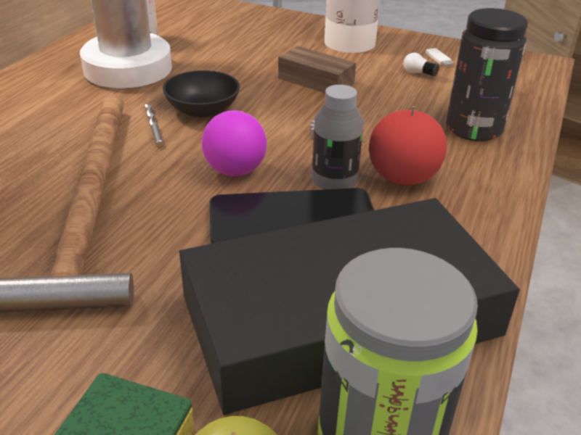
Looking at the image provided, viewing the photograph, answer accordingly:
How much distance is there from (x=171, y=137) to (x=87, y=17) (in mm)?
572

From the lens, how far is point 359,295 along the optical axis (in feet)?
1.148

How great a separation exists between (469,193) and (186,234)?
0.949ft

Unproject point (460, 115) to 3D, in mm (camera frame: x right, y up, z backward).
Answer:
(191, 115, -741)

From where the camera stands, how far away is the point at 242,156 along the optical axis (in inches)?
25.41

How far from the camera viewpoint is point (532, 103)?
32.85 inches

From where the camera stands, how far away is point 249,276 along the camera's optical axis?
0.487m

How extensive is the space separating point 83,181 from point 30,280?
0.461ft

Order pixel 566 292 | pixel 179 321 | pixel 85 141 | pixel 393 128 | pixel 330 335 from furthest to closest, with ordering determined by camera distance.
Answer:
1. pixel 566 292
2. pixel 85 141
3. pixel 393 128
4. pixel 179 321
5. pixel 330 335

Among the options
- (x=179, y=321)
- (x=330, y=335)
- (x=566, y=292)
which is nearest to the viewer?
(x=330, y=335)

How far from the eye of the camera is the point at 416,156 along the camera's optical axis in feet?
2.077

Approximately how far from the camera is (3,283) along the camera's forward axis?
510 millimetres

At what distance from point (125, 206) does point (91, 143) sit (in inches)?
3.71

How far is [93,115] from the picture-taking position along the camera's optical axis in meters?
0.782

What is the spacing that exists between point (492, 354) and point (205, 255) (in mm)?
231

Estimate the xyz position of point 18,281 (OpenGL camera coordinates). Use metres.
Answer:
(-0.212, -0.050, -0.513)

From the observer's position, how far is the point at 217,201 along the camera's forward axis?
635 mm

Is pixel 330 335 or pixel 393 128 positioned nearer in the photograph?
pixel 330 335

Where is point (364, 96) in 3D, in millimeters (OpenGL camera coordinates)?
(94, 154, -838)

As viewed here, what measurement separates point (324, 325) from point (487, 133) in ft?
1.285

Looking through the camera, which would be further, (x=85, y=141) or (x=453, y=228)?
(x=85, y=141)

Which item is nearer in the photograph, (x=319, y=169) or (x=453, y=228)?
(x=453, y=228)

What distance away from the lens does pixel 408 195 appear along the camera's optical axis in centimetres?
66.5
